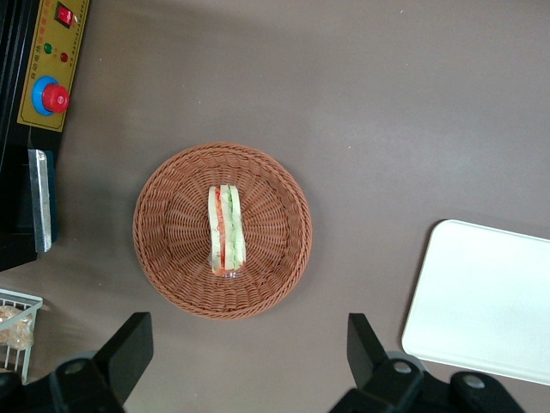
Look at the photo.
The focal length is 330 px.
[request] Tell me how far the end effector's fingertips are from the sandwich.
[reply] 34.9cm
